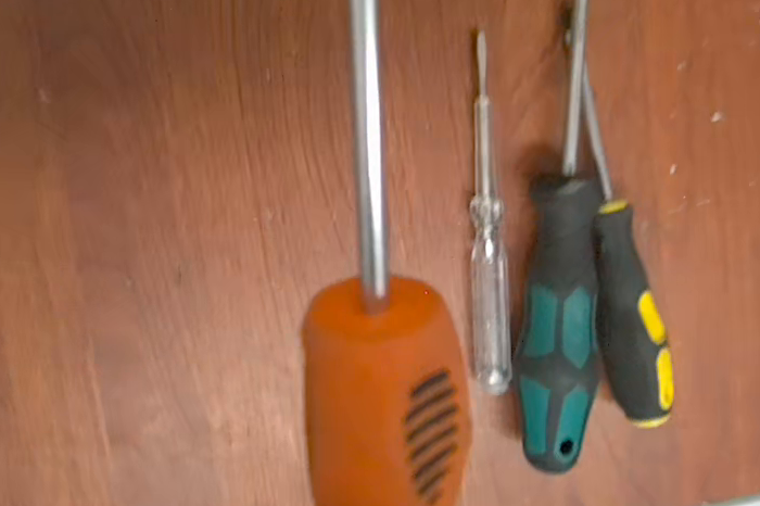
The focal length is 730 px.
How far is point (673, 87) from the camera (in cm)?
29.4
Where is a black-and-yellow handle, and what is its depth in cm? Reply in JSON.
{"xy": [629, 314], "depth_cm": 27.9}
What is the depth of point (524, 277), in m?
0.29
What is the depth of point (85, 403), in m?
0.27
